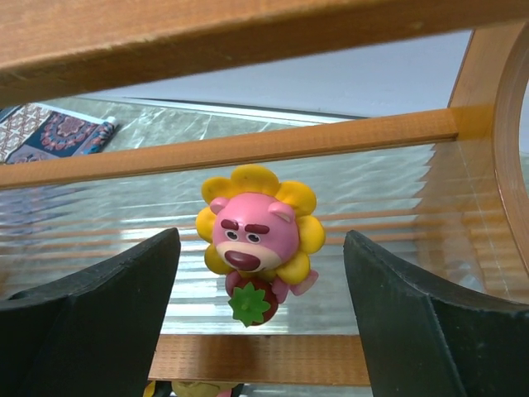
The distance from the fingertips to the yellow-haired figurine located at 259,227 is 2.7 centimetres.
